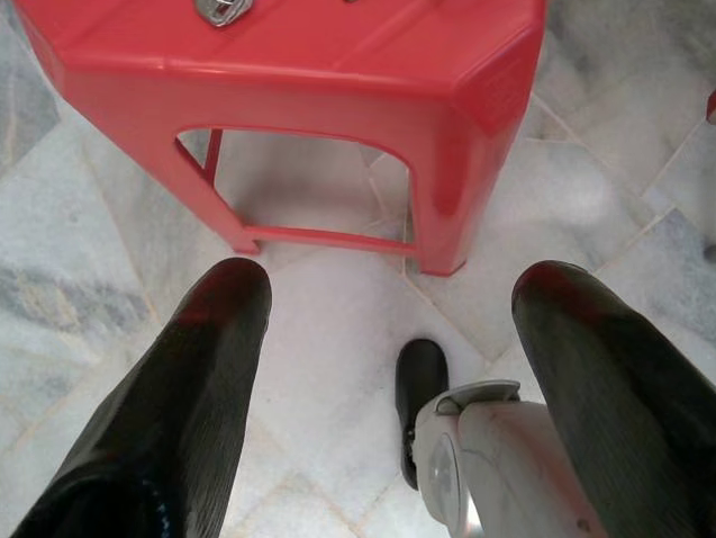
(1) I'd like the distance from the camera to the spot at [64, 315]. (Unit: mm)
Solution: 675 millimetres
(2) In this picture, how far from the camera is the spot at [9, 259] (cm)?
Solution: 69.3 centimetres
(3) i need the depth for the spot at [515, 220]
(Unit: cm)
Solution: 64.1 centimetres
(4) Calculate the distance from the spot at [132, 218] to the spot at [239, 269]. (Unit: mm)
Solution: 662 millimetres
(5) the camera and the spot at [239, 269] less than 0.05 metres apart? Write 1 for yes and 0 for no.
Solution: 0
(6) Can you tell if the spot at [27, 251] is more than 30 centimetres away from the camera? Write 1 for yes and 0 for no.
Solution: 1
